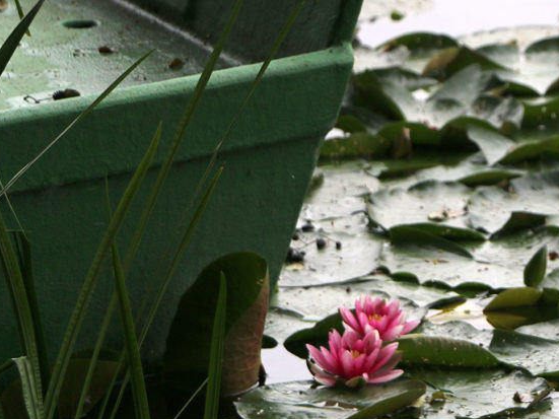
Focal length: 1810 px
the pink water lily at (353, 359) real-world length: 0.10 m
